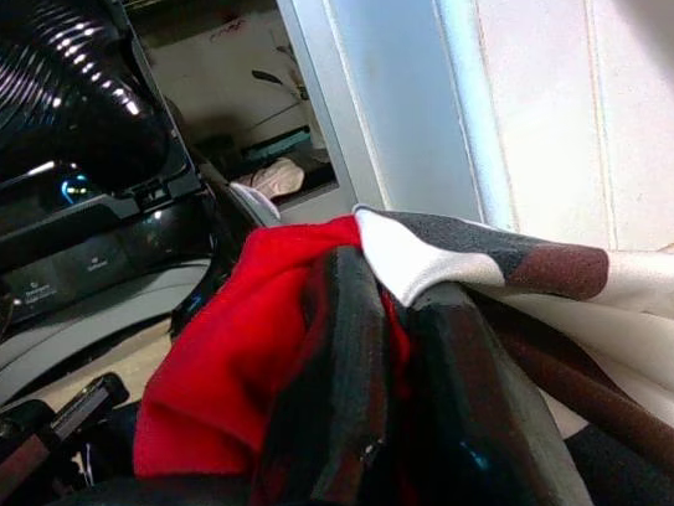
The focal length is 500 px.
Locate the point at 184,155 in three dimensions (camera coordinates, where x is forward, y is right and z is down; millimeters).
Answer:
(645, -195, -125)

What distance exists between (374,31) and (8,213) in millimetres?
530

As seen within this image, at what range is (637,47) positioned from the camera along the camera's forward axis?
8.69 inches

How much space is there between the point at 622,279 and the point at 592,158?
0.173m

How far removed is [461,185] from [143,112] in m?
0.494

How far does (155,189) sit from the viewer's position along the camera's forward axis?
64.3 centimetres

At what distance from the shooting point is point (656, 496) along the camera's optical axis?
7.9 cm

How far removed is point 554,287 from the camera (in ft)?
0.271

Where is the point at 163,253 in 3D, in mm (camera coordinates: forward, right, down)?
(670, -228, 1)

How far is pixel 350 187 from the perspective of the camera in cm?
35.8

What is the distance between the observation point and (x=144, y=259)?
2.183 ft

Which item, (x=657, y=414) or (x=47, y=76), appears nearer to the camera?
(x=657, y=414)

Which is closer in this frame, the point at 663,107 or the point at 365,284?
the point at 365,284

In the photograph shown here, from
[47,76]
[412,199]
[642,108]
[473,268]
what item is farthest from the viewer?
[47,76]

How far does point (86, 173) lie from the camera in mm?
614

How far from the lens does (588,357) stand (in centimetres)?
9.1

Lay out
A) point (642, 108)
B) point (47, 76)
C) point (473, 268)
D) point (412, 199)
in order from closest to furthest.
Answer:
1. point (473, 268)
2. point (642, 108)
3. point (412, 199)
4. point (47, 76)

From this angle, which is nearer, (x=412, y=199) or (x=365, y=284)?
(x=365, y=284)

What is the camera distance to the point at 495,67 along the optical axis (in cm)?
20.6

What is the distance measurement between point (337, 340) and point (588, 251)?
0.049 m

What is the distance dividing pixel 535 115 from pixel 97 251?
584 millimetres

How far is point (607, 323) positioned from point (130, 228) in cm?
64.5

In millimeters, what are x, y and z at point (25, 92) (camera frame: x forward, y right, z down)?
(573, -353, -182)
